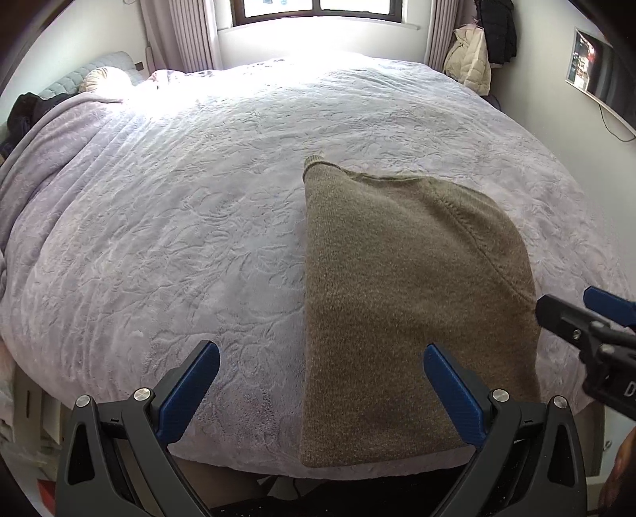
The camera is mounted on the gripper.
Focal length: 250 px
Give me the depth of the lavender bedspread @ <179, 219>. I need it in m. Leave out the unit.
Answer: 0.280
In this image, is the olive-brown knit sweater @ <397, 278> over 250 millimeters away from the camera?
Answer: No
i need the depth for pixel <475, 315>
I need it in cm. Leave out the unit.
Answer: 14.4
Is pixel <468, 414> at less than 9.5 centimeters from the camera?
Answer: Yes
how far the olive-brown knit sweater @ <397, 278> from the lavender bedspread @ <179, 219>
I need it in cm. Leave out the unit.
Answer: 27.6
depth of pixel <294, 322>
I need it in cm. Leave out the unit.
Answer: 19.4
